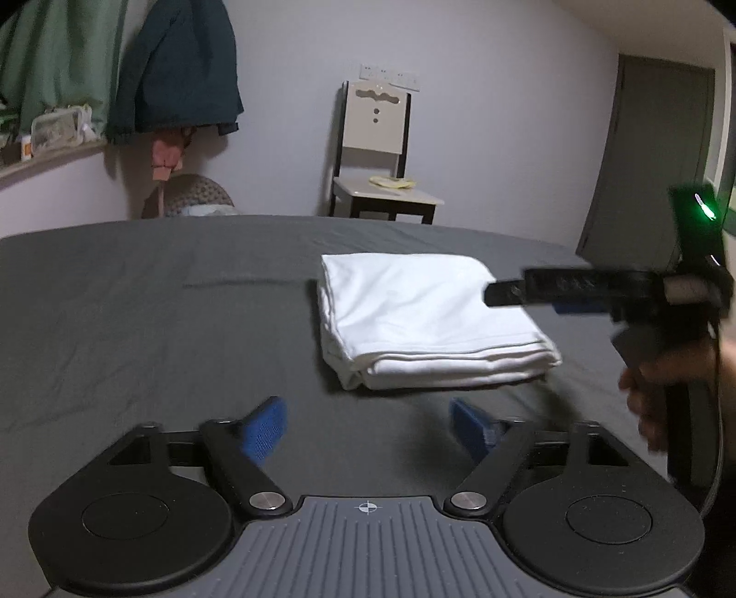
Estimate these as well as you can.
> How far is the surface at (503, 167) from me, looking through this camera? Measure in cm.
235.2
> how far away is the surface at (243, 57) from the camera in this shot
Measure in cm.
145.1
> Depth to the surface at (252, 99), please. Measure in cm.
162.6
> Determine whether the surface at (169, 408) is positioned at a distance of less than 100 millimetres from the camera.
No
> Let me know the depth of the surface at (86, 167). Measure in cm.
91.4
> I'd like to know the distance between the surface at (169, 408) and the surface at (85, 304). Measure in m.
0.242
